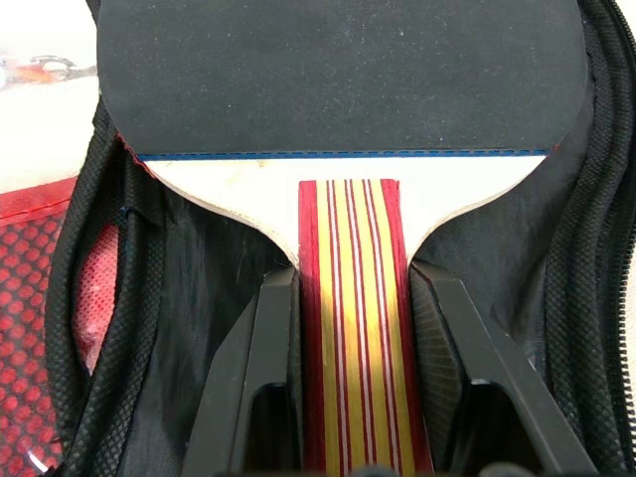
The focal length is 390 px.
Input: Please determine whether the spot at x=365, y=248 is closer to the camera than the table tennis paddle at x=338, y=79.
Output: Yes.
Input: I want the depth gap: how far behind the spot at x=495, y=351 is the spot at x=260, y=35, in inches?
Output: 2.0 inches.
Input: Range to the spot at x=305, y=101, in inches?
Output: 4.2 inches.
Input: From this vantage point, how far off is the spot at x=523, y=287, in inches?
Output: 4.6 inches.
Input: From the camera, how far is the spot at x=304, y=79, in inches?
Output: 4.3 inches.
